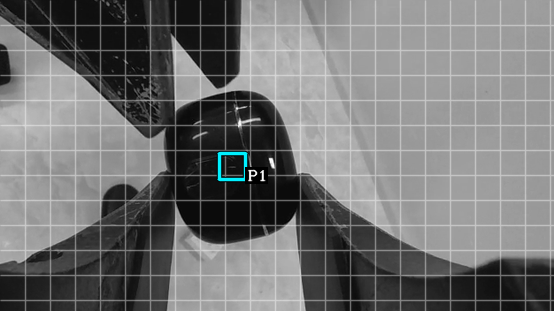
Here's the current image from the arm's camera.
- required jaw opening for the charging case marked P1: 4.3 centimetres
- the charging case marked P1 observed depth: 12.7 centimetres
